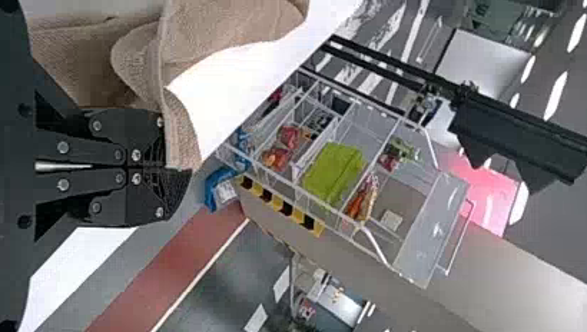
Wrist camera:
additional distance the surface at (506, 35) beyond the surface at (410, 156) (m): 7.8
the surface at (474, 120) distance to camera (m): 1.8
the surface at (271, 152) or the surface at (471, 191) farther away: surface at (471, 191)
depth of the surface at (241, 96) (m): 0.5
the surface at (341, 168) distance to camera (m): 1.6
